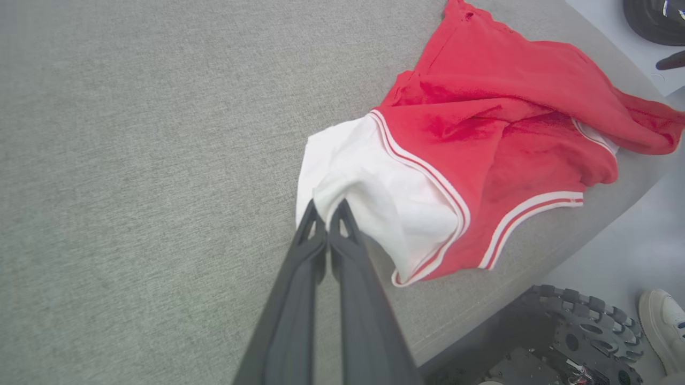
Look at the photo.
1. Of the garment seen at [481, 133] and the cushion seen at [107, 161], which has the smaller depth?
The cushion
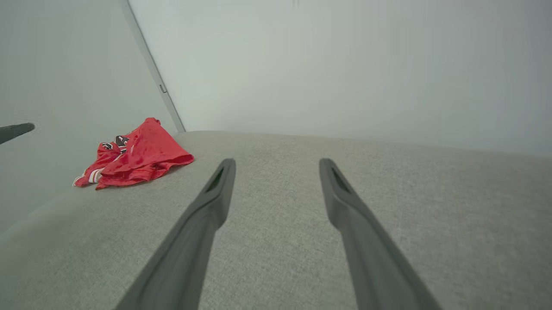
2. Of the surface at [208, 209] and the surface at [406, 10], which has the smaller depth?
The surface at [208, 209]
